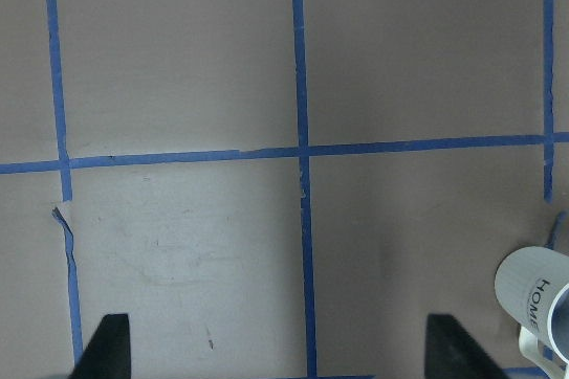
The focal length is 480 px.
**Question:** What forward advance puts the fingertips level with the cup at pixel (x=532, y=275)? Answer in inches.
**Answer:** 10.7 in.

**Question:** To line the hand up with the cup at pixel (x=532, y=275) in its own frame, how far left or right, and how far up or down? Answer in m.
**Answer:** Go 0.257 m to the right and 0.085 m down.

